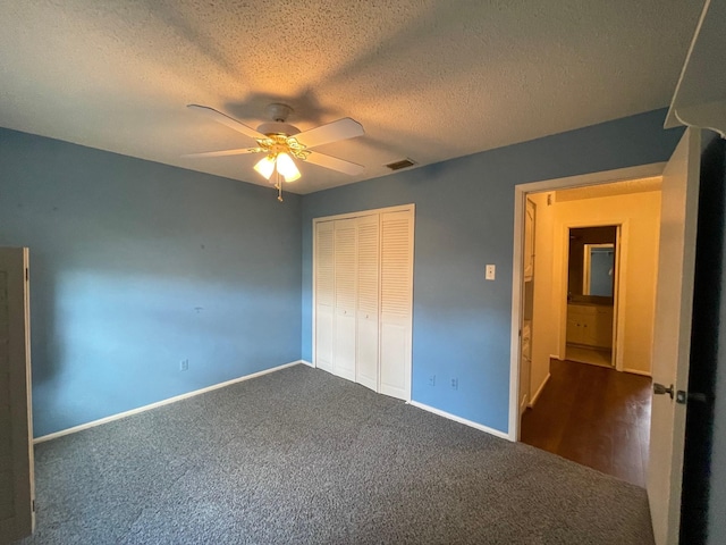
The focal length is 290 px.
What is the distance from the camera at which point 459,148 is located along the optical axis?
243cm

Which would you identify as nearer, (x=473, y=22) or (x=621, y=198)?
(x=473, y=22)

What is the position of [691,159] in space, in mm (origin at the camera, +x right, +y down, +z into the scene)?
(1352, -465, 1183)

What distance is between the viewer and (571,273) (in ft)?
18.7

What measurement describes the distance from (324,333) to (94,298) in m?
2.38

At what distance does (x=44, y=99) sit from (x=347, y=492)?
3037mm

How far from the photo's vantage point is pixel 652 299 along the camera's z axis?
398cm

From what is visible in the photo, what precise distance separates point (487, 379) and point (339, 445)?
1.35m

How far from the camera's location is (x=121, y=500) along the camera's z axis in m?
1.73

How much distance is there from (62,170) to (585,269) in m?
7.49

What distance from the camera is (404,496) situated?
1.78 meters

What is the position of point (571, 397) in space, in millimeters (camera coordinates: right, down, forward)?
(2350, 1415, 3244)

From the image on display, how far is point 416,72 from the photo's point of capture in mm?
1462

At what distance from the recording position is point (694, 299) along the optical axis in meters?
1.43

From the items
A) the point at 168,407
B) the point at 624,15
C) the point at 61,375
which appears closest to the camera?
the point at 624,15

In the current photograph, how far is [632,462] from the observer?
7.01 feet

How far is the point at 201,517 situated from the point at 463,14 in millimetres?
2769

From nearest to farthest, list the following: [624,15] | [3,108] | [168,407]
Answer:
[624,15], [3,108], [168,407]

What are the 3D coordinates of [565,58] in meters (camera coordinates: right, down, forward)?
(0.96, -1.01, 1.36)

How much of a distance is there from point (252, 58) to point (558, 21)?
1327 millimetres

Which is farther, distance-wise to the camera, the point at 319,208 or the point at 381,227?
the point at 319,208

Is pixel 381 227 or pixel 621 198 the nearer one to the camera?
pixel 381 227

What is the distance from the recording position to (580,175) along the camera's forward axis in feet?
6.71
